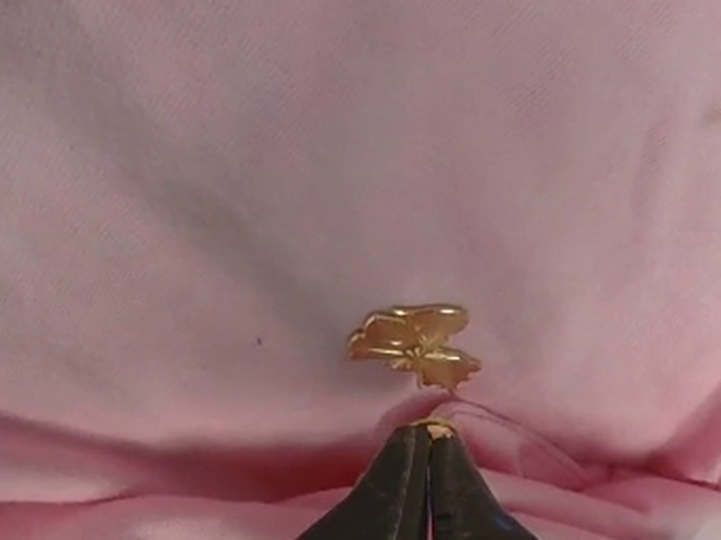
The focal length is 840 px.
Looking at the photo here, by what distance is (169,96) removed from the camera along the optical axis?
105 millimetres

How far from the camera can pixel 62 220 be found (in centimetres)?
11.9

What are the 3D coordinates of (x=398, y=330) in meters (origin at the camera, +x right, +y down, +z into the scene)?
(0.007, 0.011, 0.146)

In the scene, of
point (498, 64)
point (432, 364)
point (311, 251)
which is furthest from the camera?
point (432, 364)

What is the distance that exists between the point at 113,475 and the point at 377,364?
58 mm

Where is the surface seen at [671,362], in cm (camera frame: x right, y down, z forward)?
(6.3, 1.9, 16.3)

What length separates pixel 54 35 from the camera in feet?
0.318

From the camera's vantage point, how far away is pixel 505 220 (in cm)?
12.7

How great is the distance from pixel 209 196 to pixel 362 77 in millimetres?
28

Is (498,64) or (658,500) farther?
(658,500)

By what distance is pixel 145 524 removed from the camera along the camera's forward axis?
6.29 inches

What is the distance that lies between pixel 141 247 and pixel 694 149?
0.081 meters

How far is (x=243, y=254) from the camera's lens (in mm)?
128

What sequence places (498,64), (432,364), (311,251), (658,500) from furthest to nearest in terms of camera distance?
(658,500)
(432,364)
(311,251)
(498,64)

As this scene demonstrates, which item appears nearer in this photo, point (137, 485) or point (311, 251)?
point (311, 251)

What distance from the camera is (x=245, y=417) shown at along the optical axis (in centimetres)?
16.5

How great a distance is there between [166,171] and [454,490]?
56 millimetres

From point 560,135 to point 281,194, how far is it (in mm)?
39

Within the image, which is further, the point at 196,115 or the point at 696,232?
the point at 696,232

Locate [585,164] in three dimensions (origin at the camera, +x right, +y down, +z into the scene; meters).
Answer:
(0.032, -0.015, 0.119)

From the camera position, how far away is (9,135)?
0.351 feet

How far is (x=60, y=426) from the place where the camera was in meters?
0.161

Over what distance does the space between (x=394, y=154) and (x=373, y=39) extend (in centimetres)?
1.8
